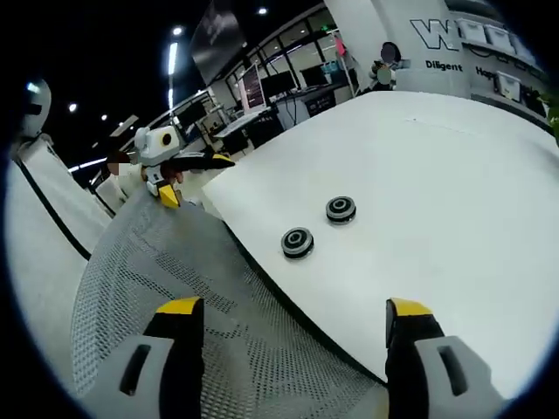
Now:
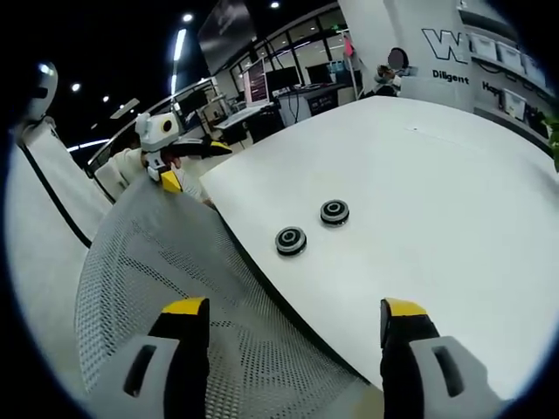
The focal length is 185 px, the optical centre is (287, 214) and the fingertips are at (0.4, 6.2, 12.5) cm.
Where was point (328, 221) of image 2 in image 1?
[335, 218]
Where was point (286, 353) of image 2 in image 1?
[297, 360]
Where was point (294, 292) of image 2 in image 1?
[303, 296]
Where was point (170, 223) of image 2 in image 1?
[170, 234]
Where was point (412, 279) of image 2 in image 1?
[421, 274]
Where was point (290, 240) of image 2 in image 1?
[296, 241]
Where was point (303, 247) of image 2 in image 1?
[311, 248]
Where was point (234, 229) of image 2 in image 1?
[238, 234]
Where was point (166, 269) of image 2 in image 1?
[167, 277]
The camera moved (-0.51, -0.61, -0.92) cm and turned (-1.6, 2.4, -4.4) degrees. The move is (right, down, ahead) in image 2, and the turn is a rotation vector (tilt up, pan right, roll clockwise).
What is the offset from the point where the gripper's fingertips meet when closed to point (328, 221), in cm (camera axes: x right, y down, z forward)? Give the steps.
Match in image 1: (335, 218)
Lens distortion: small
Corrected for the turn = (335, 218) rotated by (1.6, -2.4, 4.4) degrees = (327, 216)
Shift in y = 216 - 221 = -5 px, too small to triangulate
Depth ≈ 25.9 cm
Right of the camera = (x - centre x) * depth / focal length = (328 - 287) * 25.9 / 185 = 5.7 cm
Down from the camera = (y - centre y) * depth / focal length = (221 - 214) * 25.9 / 185 = 1.0 cm
Offset = (right, down, depth) - fingertips = (5.7, 1.0, 25.9) - (0.4, 6.2, 12.5) = (5.3, -5.2, 13.4) cm
Would closing now pinch that exact spot? no
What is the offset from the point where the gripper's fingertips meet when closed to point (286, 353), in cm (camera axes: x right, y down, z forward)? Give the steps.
Match in image 1: (297, 360)
Lens distortion: too large to triangulate
Depth ≈ 14.9 cm
Right of the camera ≈ -0.2 cm
Down from the camera ≈ 14.2 cm
Offset = (right, down, depth) - fingertips = (-0.2, 14.2, 14.9) - (0.4, 6.2, 12.5) = (-0.6, 8.0, 2.4) cm
Would closing now pinch that exact spot? no
